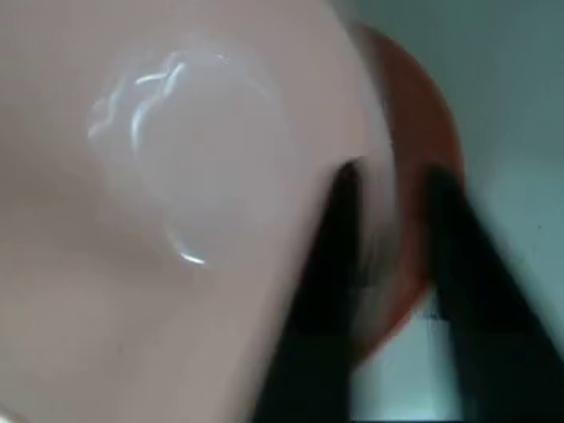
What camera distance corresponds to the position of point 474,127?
167mm

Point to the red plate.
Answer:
(423, 140)

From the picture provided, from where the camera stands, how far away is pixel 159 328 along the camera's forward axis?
0.173m

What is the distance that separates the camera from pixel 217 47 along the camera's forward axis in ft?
0.544

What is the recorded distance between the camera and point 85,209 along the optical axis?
0.182m

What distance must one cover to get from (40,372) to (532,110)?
6.81 inches

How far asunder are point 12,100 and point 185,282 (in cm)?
7.8

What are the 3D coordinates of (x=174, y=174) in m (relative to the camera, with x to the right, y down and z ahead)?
(-0.034, -0.012, 0.178)

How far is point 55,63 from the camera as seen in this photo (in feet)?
0.559

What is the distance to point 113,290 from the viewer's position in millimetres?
179

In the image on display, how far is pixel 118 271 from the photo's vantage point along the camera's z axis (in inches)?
7.11

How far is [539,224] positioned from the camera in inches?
5.89

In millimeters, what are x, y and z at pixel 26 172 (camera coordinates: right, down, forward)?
(-81, -13, 179)

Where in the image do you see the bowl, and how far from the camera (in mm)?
(118, 172), 182 mm

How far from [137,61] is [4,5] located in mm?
38

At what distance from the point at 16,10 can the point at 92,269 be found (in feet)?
0.267
